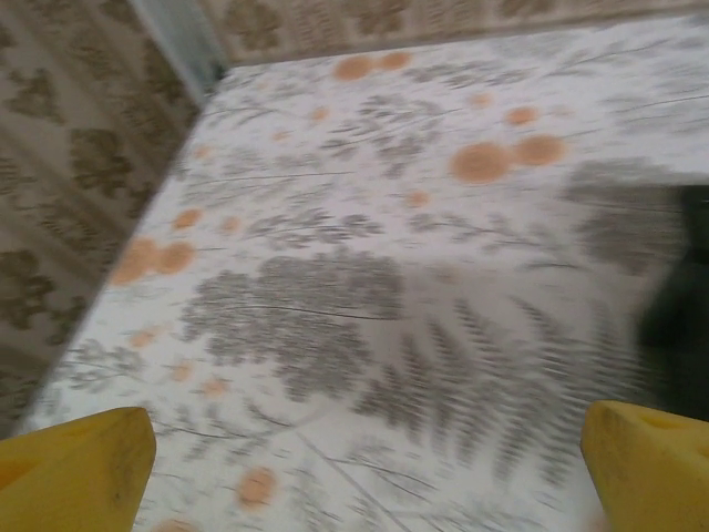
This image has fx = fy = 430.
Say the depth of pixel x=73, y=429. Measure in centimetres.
8.0 cm
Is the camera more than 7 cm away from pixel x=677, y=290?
yes
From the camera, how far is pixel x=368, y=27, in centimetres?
44.7 cm
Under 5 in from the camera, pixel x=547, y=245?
no
